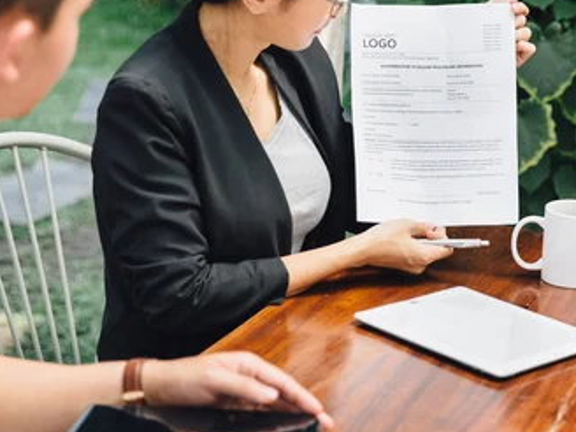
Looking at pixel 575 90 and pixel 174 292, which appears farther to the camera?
pixel 575 90

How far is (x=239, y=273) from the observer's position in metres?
1.71

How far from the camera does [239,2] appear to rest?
186 cm

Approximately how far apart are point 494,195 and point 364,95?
0.27 metres

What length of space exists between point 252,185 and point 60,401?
2.04 ft

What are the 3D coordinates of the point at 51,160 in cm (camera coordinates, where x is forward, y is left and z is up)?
(305, 63, 15)

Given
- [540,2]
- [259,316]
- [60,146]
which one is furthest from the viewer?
[540,2]

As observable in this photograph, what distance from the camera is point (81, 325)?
3.16m

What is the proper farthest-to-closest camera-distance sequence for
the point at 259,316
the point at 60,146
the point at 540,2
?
1. the point at 540,2
2. the point at 60,146
3. the point at 259,316

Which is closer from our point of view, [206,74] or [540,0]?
[206,74]

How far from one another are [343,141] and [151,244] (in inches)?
21.3

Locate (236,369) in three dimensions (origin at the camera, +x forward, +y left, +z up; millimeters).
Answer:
(1259, 57, -171)

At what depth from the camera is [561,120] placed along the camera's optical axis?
292 cm

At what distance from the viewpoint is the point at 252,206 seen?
71.8 inches

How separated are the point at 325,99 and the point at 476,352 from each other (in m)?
0.78

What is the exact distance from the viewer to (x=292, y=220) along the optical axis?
1942 millimetres

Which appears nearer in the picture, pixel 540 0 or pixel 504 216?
pixel 504 216

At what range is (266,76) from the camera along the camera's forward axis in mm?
2072

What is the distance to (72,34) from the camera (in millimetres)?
1110

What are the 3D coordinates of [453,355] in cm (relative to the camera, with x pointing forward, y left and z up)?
(144, -21, -18)

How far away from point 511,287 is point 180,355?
542 millimetres

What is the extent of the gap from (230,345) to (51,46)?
56 centimetres

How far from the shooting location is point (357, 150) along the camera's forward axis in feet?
6.07
